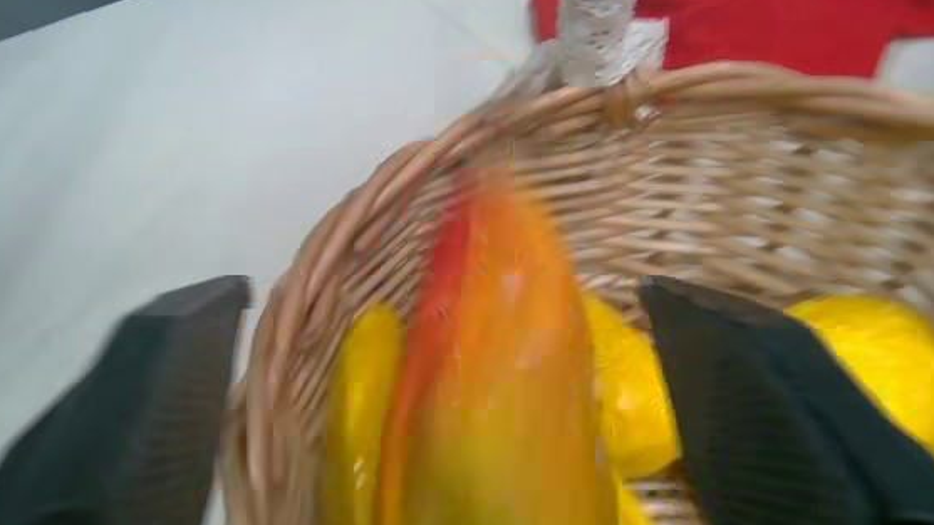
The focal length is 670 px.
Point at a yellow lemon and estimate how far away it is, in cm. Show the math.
Location: (636, 457)
Edges: (611, 307), (649, 473)
Size in pixels = √((649 - 611)² + (473 - 307)²) = 170 px
Physical size ≈ 4.8 cm
Distance from the camera = focal length × physical size / size in pixels = 670 × 4.8 / 170 = 18.9 cm
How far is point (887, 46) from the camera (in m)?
0.354
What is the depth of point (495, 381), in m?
0.130
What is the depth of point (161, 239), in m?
0.329
